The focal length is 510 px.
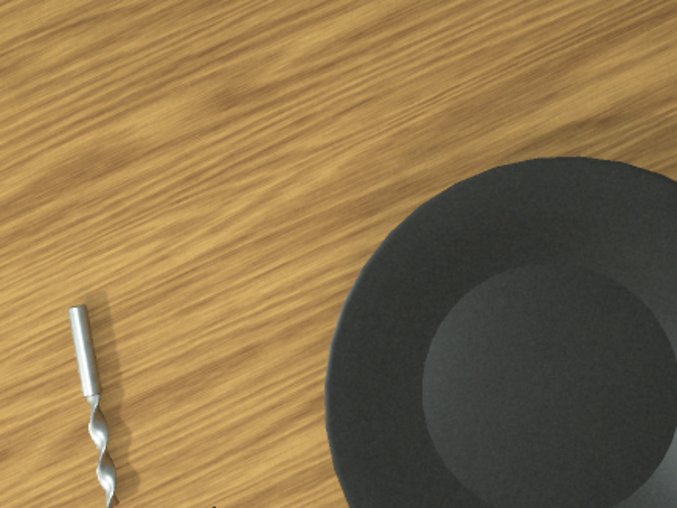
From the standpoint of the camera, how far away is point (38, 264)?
25.8 centimetres

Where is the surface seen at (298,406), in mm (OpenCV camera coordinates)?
(-20, 76, 248)

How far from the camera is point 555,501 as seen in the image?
0.236 m

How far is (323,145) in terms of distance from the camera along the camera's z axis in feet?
0.851

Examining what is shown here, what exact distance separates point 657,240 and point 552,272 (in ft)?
0.158

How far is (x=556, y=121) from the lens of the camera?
0.257 m

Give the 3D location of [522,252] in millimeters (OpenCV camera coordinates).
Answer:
(89, 0, 245)

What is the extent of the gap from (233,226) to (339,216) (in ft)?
0.174

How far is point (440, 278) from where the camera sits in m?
0.242

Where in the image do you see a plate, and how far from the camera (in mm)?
(567, 395), 241 mm

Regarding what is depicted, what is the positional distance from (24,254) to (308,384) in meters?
0.158

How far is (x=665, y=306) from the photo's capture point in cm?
24.1

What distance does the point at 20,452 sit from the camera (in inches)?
9.84

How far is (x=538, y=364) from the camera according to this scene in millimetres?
242

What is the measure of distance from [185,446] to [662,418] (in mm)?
232
